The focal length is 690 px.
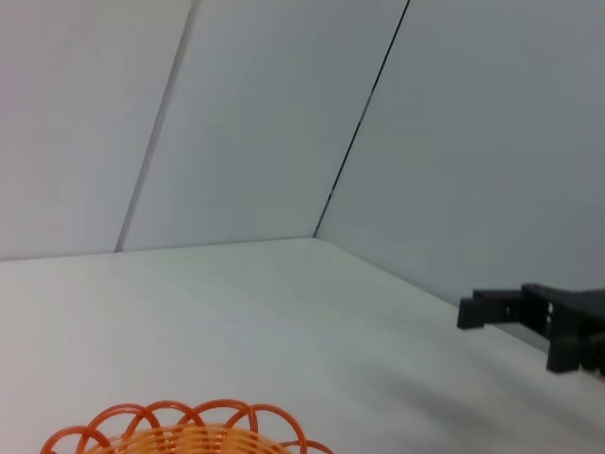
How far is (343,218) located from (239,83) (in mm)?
328

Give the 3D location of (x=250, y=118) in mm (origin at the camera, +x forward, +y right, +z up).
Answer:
(727, -54, 114)

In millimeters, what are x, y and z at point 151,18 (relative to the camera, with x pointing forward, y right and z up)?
(557, -121, 167)

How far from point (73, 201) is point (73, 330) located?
138mm

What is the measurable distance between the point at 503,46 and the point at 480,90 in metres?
0.058

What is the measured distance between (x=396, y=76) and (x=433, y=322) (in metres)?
0.329

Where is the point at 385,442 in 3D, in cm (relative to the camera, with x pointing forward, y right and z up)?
(49.3, 5.8, -15.1)

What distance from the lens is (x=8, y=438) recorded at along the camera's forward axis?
13.73 inches

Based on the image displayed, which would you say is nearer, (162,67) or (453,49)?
(162,67)

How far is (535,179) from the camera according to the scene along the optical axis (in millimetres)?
856

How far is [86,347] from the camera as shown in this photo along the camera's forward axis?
46.1cm

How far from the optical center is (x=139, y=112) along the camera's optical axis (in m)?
0.591

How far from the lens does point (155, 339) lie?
1.670 feet

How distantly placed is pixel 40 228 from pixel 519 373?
502 millimetres

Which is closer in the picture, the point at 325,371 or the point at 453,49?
the point at 325,371

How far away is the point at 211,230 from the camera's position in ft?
2.488

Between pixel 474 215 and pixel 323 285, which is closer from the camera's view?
pixel 323 285

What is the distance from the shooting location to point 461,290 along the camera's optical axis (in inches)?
35.46

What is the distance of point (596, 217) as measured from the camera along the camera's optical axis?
32.77 inches

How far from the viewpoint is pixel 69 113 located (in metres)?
0.531

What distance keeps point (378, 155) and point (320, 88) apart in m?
0.161

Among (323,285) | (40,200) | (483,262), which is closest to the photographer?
(40,200)

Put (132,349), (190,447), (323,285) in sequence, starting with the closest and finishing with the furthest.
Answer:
1. (190,447)
2. (132,349)
3. (323,285)
